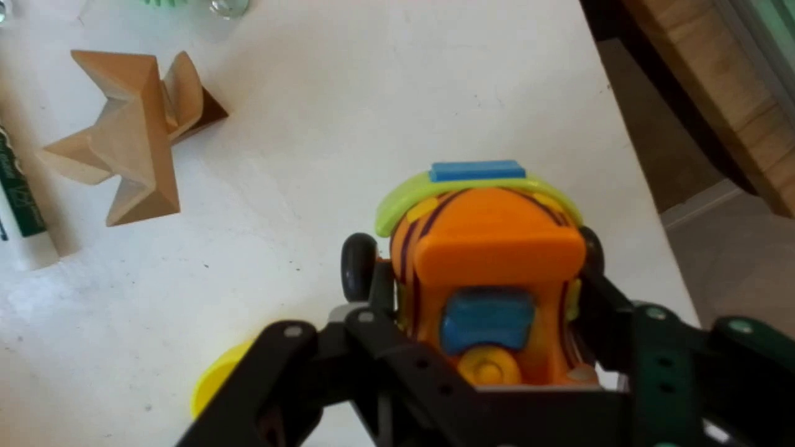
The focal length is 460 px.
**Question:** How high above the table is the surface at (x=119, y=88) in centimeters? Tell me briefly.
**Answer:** Its height is 6.1 centimeters.

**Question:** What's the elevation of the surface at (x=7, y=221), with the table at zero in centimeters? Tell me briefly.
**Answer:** It's 2.1 centimeters up.

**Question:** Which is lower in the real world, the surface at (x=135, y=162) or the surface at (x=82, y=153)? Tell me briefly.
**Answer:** It's the surface at (x=82, y=153).

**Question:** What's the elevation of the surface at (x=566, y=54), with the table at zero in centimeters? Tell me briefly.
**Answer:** It's 0.0 centimeters up.

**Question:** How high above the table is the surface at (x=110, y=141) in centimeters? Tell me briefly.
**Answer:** It's 6.4 centimeters up.

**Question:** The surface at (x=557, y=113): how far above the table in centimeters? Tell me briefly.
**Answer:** Its height is 0.0 centimeters.

